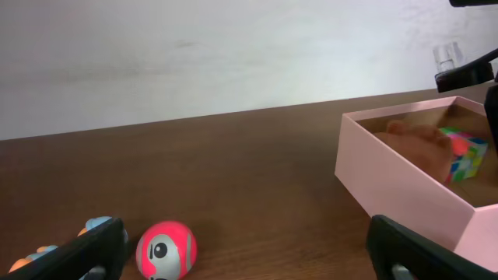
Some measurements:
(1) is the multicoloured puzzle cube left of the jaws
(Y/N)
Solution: N.
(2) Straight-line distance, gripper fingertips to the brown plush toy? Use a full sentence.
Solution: From the end effector fingertips to the brown plush toy it is 0.296m.
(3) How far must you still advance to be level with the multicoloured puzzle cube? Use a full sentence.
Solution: Counting only the direction the gripper points, the multicoloured puzzle cube is ahead of the jaw tips by 0.214m.
